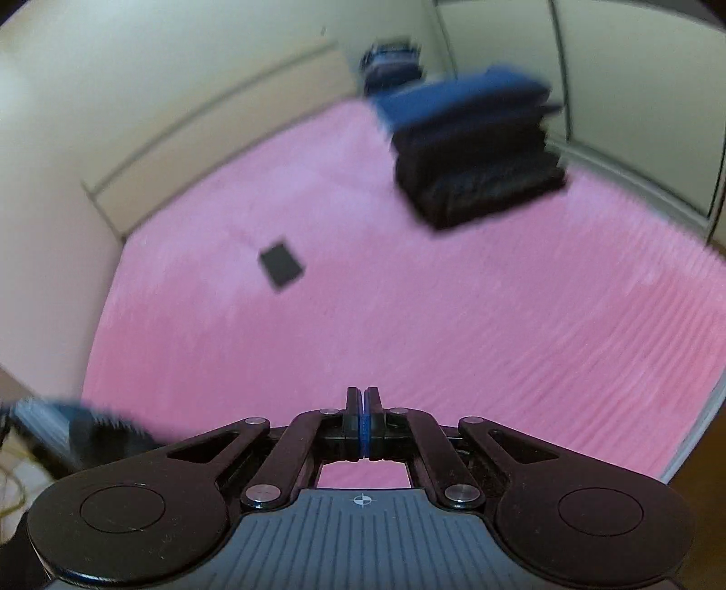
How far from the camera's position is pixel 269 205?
1013 millimetres

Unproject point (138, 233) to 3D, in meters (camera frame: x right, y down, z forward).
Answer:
(-1.117, -0.381, 1.476)

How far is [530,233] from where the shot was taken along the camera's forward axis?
585mm

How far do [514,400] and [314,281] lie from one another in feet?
1.49

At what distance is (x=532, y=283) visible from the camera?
0.51 metres

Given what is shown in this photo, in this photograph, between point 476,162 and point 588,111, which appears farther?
point 588,111

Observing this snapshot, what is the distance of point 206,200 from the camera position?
1297 mm

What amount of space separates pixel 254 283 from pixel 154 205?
3.970 feet

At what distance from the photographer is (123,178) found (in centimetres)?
136.4

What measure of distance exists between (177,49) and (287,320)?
5.195 feet

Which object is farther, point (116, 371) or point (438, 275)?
point (116, 371)

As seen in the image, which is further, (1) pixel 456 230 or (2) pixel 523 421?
(1) pixel 456 230

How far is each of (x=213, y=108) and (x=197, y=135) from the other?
16.1 centimetres

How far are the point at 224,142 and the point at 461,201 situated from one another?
1.42 meters

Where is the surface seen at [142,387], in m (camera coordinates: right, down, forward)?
(-0.509, 0.194, 0.690)

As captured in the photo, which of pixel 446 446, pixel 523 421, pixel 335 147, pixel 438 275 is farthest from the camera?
pixel 335 147

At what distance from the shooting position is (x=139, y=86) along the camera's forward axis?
1169 millimetres

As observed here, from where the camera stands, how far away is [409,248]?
0.67 meters

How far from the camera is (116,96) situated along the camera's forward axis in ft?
3.72

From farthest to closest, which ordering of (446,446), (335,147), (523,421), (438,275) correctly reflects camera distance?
(335,147) > (438,275) > (523,421) > (446,446)

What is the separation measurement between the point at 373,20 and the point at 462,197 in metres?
1.68

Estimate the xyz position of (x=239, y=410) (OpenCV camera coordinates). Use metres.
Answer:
(-0.201, 0.180, 0.556)

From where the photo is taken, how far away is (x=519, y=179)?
603mm
